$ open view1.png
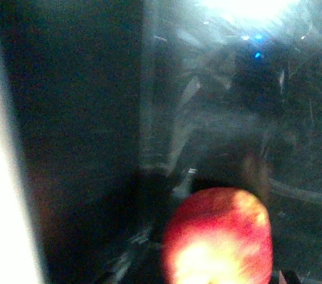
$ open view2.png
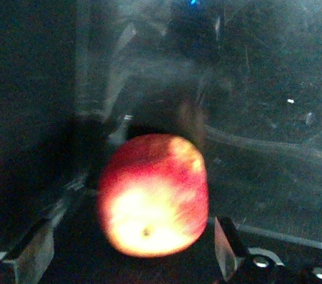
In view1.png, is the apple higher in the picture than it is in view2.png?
no
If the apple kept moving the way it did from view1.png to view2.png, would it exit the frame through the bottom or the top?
the top
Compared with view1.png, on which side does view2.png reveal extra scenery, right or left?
right
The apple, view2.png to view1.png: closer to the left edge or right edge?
right edge
